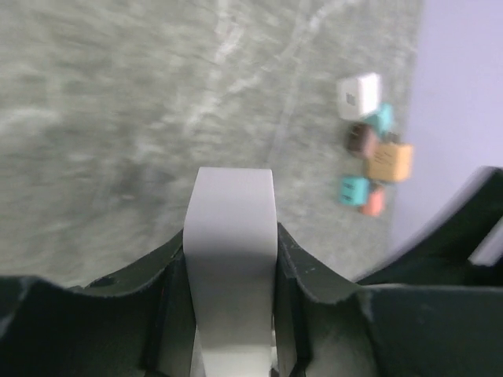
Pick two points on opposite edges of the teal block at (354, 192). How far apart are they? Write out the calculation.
Actual size ≈ 4.3 cm
Edge pixels: (353, 205), (356, 176)
Size in the image = √((356 − 353)² + (205 − 176)²) = 29 px
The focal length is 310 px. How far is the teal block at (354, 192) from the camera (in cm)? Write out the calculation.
Depth = focal length × actual size ÷ size in the image = 310 × 4.3 ÷ 29 = 46.0 cm
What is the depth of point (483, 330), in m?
0.03
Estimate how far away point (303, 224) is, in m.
0.40
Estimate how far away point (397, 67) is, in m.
0.53
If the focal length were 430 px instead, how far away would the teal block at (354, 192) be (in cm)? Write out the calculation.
Depth = focal length × actual size ÷ size in the image = 430 × 4.3 ÷ 29 = 63.8 cm
